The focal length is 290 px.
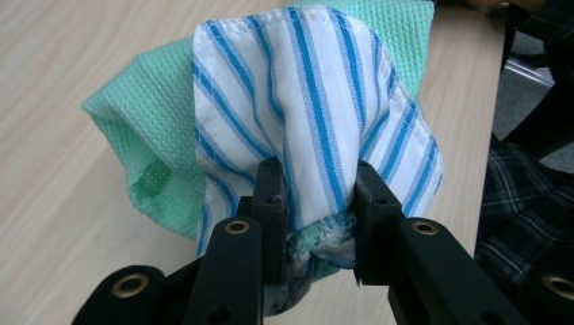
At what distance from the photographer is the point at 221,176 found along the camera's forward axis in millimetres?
114

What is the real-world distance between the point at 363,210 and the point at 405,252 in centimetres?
1.6

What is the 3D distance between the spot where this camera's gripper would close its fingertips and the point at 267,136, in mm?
27

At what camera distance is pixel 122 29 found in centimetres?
25.5

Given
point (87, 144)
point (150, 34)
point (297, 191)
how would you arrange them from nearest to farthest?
point (297, 191)
point (87, 144)
point (150, 34)

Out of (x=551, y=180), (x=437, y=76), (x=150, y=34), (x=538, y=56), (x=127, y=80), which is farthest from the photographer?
(x=538, y=56)

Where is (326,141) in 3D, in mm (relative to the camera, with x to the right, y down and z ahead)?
(11, -6, 85)

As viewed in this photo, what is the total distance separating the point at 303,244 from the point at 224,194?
1.69 inches

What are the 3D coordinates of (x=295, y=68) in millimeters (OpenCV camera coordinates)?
(3, -28, 86)

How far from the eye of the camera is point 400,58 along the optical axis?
120 millimetres

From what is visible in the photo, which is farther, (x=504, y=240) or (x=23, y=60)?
(x=504, y=240)

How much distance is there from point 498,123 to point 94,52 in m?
1.238

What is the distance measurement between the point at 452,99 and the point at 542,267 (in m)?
0.186

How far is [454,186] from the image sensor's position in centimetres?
24.5

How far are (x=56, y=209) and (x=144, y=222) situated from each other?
0.059 m

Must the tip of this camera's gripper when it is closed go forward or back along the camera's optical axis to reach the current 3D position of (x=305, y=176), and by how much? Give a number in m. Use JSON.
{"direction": "back", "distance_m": 0.028}

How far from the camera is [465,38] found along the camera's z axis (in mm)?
304

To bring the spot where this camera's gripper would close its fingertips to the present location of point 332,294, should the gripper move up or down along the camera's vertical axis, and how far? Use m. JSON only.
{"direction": "down", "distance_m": 0.084}

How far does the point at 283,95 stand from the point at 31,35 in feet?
0.897

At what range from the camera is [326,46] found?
8.7 centimetres

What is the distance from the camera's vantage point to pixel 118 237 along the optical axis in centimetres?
19.7

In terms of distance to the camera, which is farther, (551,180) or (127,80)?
(551,180)

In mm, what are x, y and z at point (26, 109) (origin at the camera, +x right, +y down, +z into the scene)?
(-196, -40, 219)

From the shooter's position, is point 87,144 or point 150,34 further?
point 150,34

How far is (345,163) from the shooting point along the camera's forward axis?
3.38 inches

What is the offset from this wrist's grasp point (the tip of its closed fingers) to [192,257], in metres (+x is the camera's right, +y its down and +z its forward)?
(-0.074, 0.057, 0.085)

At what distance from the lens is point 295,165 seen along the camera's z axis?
87mm
